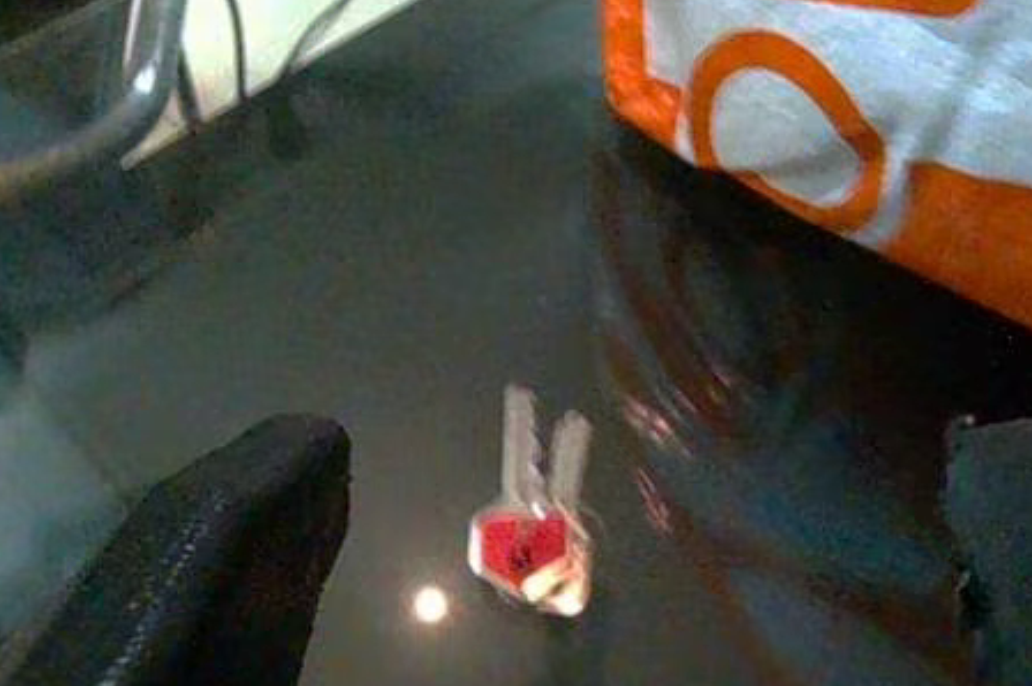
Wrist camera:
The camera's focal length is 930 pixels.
the red tag, width
(A) 1.8 cm (B) 3.9 cm
-> A
How far is the red tag from me, looking through this camera?
(A) 42.1 cm (B) 9.9 cm (C) 86.7 cm (D) 20.4 cm
-> D
